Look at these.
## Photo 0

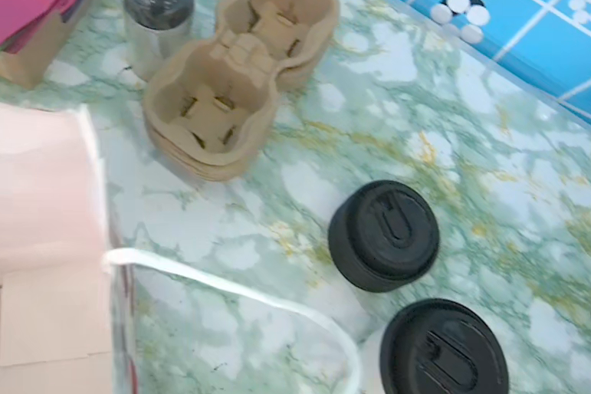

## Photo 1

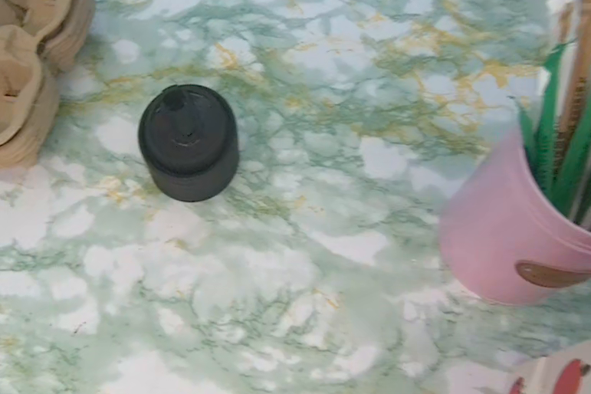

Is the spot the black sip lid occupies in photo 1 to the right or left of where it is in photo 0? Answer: Left
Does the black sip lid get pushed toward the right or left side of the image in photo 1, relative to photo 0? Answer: Left
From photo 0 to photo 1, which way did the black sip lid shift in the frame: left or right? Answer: Left
